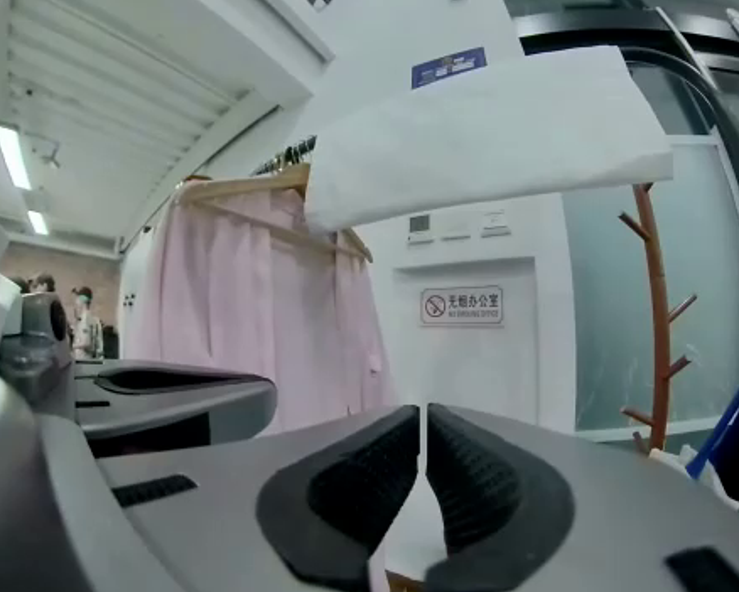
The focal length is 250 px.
Estimate the camera's range to the surface at (x=431, y=390). Round it.
Answer: 29 inches
how far apart the wooden coat stand seen at (x=657, y=317) and the surface at (x=285, y=90)
Round it.
Answer: 72 inches
How distant is the surface at (x=527, y=333) from the surface at (x=339, y=95)? Round it.
Answer: 52 inches
please estimate depth for the surface at (x=285, y=90)
Round it.
Answer: 47 inches
What's the z-distance of the surface at (x=196, y=328) from the camera? Round it.
Answer: 12 inches
